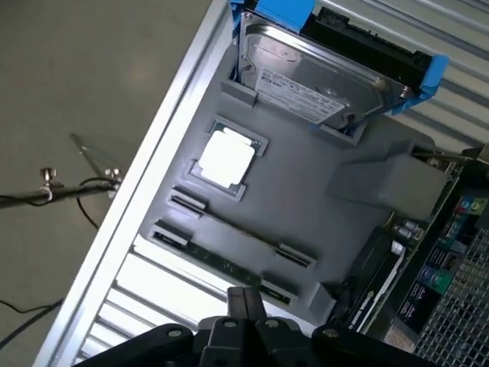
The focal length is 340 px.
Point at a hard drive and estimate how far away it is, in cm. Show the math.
Location: (332, 73)
Edge pixels: (240, 30), (402, 102)
Apparent size = sqrt((402 - 240)^2 + (102 - 30)^2) = 177 px
Physical size ≈ 9.9 cm
Depth = focal length * physical size / apparent size = 340 * 9.9 / 177 = 19.0 cm
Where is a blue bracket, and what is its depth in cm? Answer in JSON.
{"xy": [284, 3], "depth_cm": 16.5}
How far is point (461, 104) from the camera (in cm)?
31.6
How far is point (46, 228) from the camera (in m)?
1.189
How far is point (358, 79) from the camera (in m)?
0.174
